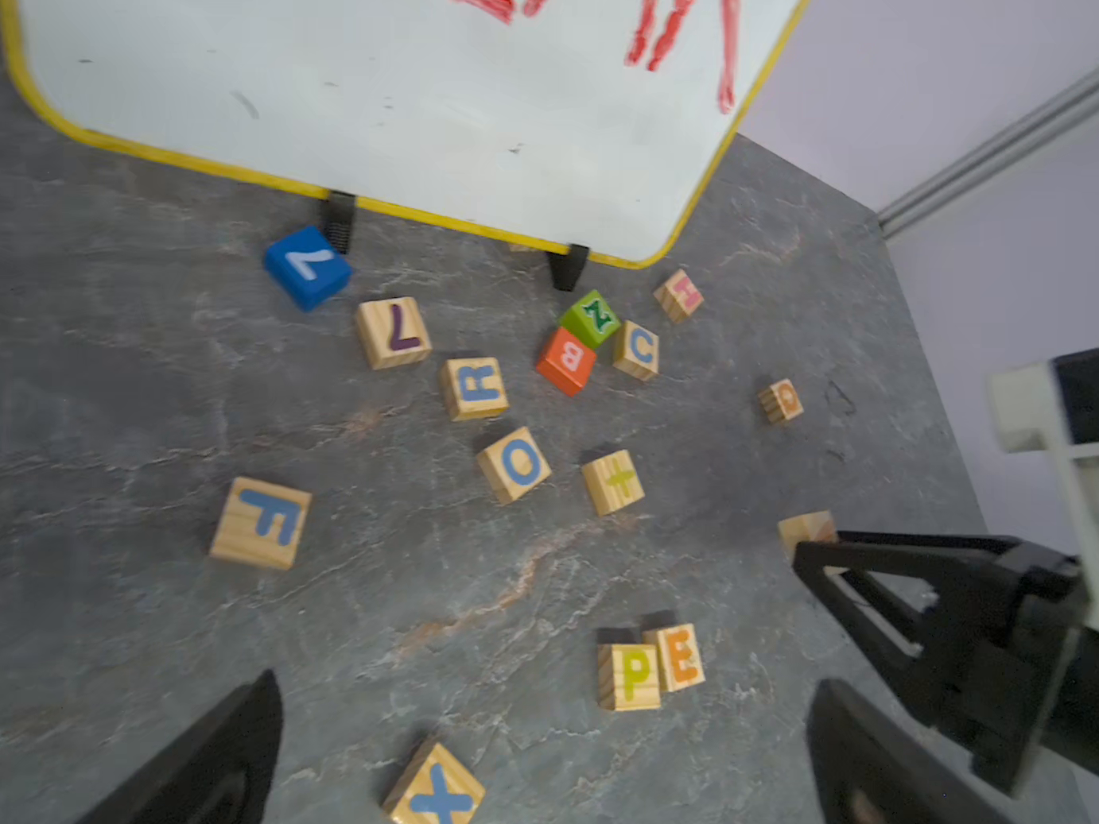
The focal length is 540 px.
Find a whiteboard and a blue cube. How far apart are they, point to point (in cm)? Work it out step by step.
Whiteboard: at (365, 68), depth: about 25.2 cm
Blue cube: at (307, 267), depth: about 26.8 cm
Gap in the image plane: about 9.0 cm
Depth gap = 26.8 - 25.2 = 1.6 cm
Distance = sqrt(gap in the image plane^2 + depth gap^2) = sqrt(9.0^2 + 1.6^2) = 9.1 cm
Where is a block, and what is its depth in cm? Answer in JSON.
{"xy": [434, 800], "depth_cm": 22.3}
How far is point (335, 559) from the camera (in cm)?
24.6
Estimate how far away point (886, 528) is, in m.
0.502
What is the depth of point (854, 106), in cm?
60.5
